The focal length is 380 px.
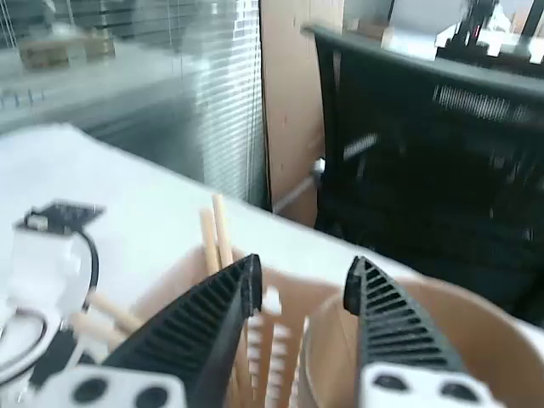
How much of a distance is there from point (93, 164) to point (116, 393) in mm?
550

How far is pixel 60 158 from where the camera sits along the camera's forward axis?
56.3 cm

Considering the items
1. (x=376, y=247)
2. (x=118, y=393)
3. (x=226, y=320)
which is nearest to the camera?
(x=118, y=393)

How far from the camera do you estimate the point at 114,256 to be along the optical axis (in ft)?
1.340

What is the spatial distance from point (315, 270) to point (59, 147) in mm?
444

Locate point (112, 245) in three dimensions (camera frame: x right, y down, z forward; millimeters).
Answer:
(-183, 45, 422)

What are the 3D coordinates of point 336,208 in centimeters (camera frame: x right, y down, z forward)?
(10.8, 0.8, 73.1)

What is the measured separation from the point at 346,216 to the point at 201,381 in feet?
2.172

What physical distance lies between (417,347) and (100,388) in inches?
2.62

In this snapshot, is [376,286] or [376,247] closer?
[376,286]

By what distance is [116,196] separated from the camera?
0.497 metres

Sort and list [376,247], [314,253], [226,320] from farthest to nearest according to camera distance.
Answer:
[376,247] → [314,253] → [226,320]

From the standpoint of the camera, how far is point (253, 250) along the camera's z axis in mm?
436

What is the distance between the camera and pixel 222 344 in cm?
9.6

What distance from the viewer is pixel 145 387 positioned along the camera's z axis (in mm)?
73

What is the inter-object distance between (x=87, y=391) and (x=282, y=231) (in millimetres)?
399

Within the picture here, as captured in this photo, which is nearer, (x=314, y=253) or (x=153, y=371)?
(x=153, y=371)

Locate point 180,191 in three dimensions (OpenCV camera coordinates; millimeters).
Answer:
(-134, -17, 520)

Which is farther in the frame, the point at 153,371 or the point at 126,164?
the point at 126,164

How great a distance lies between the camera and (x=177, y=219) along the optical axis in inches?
18.46

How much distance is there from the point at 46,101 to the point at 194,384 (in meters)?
0.743

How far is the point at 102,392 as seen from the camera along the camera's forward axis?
0.235 ft

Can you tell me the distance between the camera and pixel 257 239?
45.3cm
